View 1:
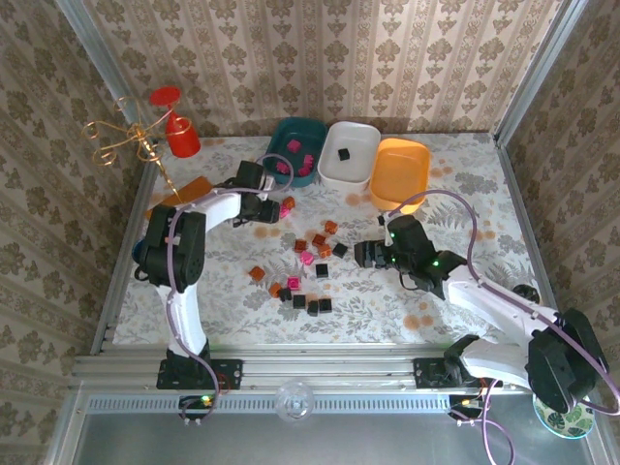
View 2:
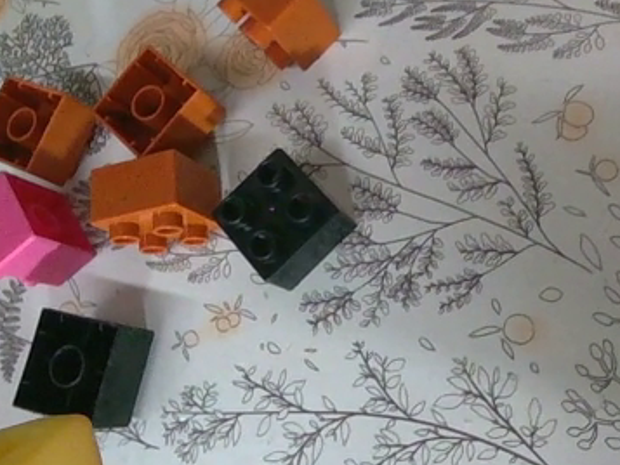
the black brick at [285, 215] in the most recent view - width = 0.035 m
